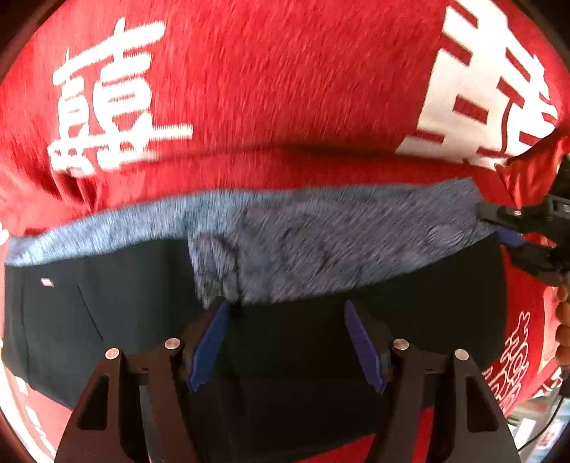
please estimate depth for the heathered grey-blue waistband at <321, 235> 15.9 centimetres.
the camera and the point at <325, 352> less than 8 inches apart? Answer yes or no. Yes.
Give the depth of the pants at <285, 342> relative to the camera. 13.2 centimetres.
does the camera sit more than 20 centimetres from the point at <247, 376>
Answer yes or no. No.
